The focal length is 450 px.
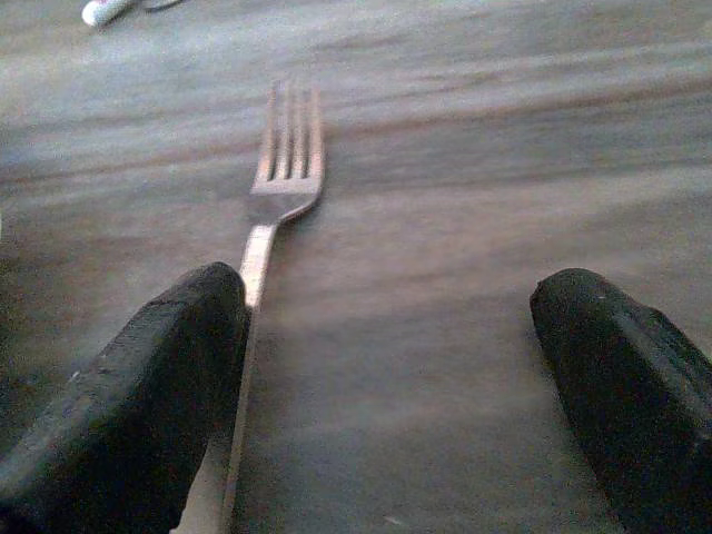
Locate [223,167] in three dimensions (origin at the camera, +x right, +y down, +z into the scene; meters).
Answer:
(-0.042, -0.030, 0.145)

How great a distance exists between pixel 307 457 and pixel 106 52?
0.223 metres

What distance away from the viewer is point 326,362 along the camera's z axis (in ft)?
0.314

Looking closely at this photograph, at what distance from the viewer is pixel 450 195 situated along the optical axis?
4.89 inches

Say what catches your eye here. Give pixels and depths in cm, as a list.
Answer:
- handle (250, 279): 11.2 cm

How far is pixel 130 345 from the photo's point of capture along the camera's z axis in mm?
65

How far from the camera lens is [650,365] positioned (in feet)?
0.211

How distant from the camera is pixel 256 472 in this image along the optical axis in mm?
83

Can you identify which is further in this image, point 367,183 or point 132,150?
point 132,150

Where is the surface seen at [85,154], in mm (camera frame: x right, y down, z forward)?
(-96, -38, 160)

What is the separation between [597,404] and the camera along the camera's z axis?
0.244 feet

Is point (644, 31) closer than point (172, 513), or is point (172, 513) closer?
point (172, 513)

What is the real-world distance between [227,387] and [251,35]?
0.598 feet

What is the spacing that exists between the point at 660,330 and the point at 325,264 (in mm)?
71

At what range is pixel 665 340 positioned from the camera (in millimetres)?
68

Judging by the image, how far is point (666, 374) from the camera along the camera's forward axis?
0.062 metres

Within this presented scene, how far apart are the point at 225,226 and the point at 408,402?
7.2cm

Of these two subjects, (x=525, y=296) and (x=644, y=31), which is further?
(x=644, y=31)
